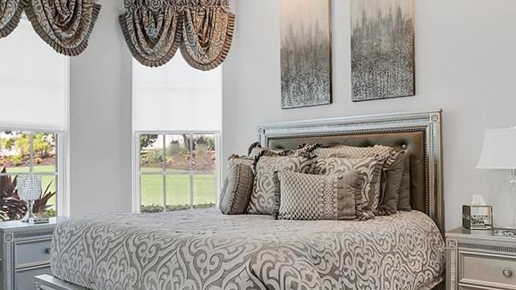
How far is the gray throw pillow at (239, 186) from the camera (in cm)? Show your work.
Edges: (242, 158), (231, 215)
Actual span ≈ 40.2 cm
Span in the image = √((242 - 231)² + (215 - 158)²) = 58 px
Focal length ≈ 480 px
Distance = focal length · actual span / span in the image = 480 · 40.2 / 58 = 332.7 cm
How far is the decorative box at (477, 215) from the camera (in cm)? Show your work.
Edges: (461, 217), (493, 217)
Actual span ≈ 20.1 cm
Span in the image = 493 - 461 = 32 px
Distance = focal length · actual span / span in the image = 480 · 20.1 / 32 = 301.5 cm
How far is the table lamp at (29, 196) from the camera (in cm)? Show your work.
Edges: (28, 174), (31, 221)
Actual span ≈ 36.8 cm
Span in the image = √((31 - 28)² + (221 - 174)²) = 47 px
Distance = focal length · actual span / span in the image = 480 · 36.8 / 47 = 375.8 cm
